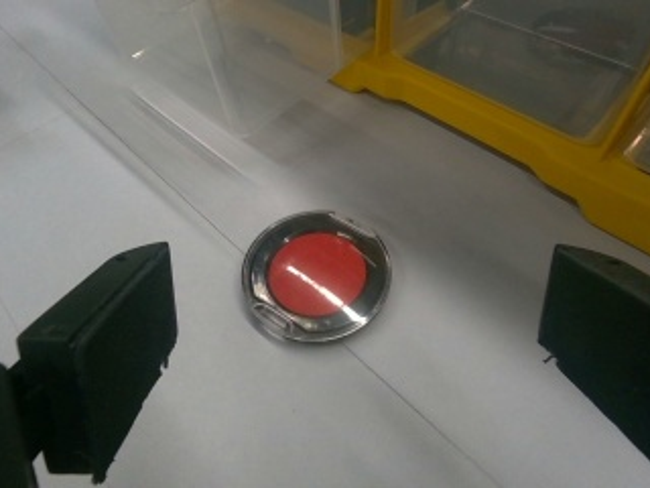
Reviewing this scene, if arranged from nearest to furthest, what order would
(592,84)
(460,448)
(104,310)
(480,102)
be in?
(104,310) < (460,448) < (592,84) < (480,102)

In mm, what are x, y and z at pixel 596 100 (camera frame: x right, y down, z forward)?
(109, -58, 179)

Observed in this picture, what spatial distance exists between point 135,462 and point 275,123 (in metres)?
0.18

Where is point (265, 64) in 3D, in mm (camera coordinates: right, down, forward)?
(-27, -79, 194)

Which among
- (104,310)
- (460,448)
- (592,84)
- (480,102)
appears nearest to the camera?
(104,310)

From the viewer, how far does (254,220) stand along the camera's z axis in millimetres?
212

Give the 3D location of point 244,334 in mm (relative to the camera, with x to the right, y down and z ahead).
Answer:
(-33, 37, 179)

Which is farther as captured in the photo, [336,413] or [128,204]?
[128,204]

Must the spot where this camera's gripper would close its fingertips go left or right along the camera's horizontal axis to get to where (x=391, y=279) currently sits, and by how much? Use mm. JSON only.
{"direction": "right", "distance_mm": 21}

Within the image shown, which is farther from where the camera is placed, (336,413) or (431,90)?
(431,90)

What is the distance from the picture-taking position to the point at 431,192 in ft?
0.70

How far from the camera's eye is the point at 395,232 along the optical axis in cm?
20.2

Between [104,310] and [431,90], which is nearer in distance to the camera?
[104,310]

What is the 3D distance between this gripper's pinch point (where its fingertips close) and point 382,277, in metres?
0.07

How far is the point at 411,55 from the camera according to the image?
9.15 inches

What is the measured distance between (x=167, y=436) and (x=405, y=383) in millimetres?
89

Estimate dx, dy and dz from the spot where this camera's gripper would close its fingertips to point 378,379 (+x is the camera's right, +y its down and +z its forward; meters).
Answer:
(0.013, 0.044, 0.053)

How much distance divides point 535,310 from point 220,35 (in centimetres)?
16.4

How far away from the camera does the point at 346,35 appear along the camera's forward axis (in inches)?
8.69

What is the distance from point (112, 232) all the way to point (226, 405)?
0.11 metres

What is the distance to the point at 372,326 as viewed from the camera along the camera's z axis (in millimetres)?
177

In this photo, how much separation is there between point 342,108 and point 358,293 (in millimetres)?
126

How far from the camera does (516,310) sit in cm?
17.7

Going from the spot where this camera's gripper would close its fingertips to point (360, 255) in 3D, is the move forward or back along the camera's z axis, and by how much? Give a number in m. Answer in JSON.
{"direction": "forward", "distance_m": 0.074}

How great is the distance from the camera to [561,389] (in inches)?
6.24

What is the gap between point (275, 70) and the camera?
20.1 cm

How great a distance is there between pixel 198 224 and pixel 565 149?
170 mm
